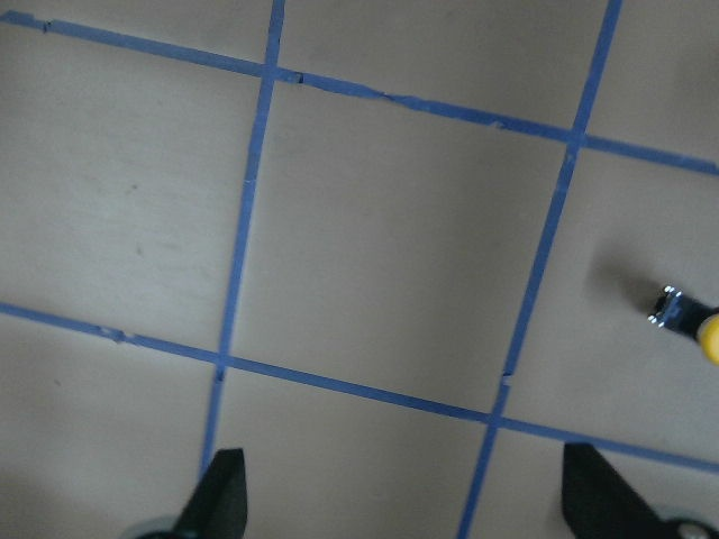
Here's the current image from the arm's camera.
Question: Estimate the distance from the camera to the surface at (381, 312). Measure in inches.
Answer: Around 17.0 inches.

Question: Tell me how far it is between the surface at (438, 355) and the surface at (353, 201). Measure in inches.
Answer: Around 5.8 inches.

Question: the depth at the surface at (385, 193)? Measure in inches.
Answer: Around 16.2 inches.

